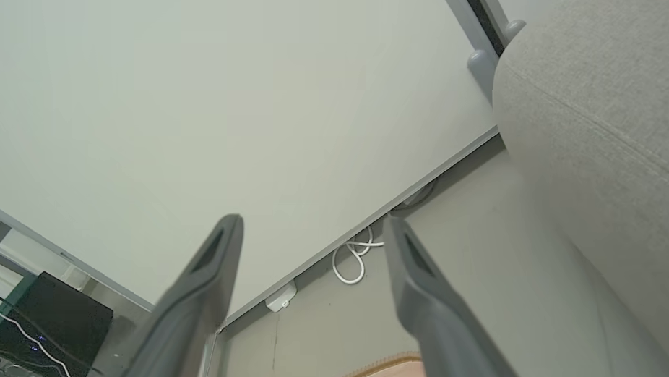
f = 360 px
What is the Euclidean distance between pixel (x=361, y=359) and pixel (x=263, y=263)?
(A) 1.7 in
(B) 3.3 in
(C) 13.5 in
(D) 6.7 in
(C)
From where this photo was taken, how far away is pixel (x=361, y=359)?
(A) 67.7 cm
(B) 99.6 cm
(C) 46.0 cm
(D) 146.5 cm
(A)
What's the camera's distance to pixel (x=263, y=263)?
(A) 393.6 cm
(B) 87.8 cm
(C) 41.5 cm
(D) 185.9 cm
(B)
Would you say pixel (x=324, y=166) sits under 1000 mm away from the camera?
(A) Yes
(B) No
(A)
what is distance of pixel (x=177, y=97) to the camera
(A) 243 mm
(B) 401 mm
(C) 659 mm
(C)
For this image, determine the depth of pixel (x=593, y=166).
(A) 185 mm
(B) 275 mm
(B)
